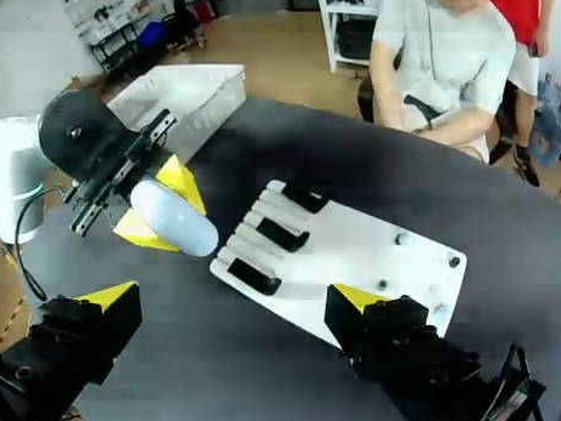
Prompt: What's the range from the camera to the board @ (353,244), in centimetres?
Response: 30.2 centimetres

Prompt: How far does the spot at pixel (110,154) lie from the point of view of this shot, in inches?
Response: 7.0 inches

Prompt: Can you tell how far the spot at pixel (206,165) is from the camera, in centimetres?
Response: 43.3 centimetres

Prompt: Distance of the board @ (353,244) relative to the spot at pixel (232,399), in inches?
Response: 9.1 inches

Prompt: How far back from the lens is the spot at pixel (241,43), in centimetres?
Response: 255.6 centimetres

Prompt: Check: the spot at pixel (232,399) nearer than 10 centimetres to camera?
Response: no

